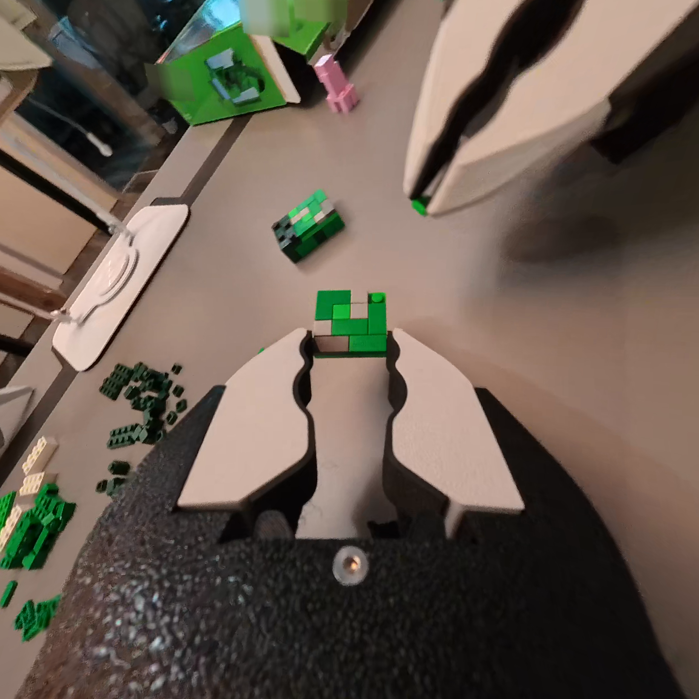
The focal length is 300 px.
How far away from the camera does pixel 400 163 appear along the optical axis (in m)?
0.224

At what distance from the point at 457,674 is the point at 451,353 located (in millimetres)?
123

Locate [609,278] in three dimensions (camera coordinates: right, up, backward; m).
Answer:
(0.111, 0.030, -0.131)

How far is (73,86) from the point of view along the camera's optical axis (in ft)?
8.888

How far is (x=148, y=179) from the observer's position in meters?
2.796

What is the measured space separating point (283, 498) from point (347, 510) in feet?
0.281

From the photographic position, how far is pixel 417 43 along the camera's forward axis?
0.916ft

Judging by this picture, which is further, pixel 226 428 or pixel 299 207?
pixel 299 207

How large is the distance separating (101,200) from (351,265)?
3908 mm

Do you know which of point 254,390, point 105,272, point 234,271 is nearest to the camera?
point 254,390

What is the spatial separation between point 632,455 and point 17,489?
1.572 feet

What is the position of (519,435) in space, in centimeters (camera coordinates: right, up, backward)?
(4.3, -2.2, -7.8)

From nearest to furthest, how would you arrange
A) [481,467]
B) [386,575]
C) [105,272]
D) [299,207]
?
[386,575]
[481,467]
[299,207]
[105,272]

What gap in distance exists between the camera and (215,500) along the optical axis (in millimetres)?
62

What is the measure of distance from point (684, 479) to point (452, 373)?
0.265ft

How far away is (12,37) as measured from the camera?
0.268 meters

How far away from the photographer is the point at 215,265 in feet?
0.955

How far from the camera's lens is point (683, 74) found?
0.315ft

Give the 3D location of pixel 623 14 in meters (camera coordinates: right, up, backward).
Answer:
(0.072, 0.088, -0.082)

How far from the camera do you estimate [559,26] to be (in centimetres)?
10.7

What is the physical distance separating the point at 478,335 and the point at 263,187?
0.882 feet

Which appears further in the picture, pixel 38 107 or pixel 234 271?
pixel 38 107

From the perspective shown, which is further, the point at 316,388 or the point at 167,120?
the point at 167,120
